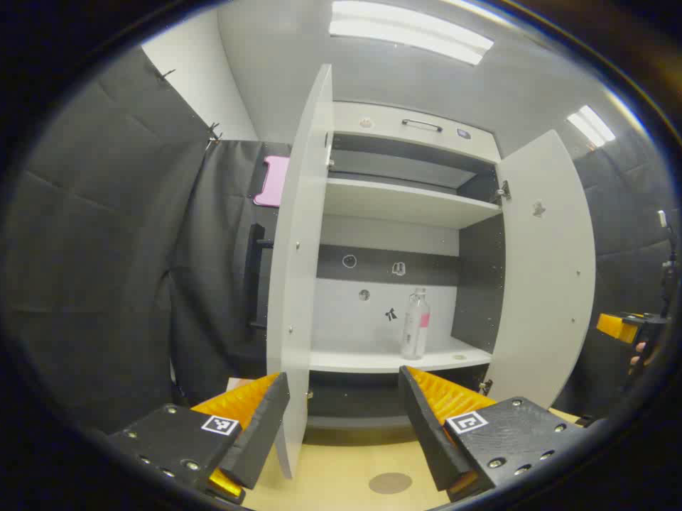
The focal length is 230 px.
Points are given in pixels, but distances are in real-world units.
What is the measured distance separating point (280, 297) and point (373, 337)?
63.3cm

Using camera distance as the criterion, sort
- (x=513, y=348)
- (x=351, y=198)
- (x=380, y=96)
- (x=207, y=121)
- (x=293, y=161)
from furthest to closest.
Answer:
1. (x=380, y=96)
2. (x=207, y=121)
3. (x=351, y=198)
4. (x=513, y=348)
5. (x=293, y=161)

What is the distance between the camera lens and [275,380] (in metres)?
0.13

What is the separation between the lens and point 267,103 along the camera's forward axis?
5.699 feet

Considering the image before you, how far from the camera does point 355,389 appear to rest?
642 millimetres

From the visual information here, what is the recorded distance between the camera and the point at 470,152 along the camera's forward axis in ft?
1.68

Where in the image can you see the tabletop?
(336,475)

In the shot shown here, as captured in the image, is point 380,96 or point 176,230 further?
point 380,96

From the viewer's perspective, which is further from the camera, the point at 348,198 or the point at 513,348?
the point at 348,198

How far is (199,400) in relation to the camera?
684mm

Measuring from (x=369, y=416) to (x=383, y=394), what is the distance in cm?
15.1

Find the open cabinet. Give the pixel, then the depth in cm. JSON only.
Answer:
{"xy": [410, 142], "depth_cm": 51.7}

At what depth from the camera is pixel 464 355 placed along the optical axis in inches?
19.68

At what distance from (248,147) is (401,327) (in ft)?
4.00

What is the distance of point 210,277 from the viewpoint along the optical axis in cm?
83.9

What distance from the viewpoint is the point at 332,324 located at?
72.9 cm

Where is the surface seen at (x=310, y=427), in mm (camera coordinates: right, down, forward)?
(-73, 483, 402)

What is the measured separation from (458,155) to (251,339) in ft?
3.47

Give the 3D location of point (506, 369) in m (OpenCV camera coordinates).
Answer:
(0.409, 0.313, 0.375)
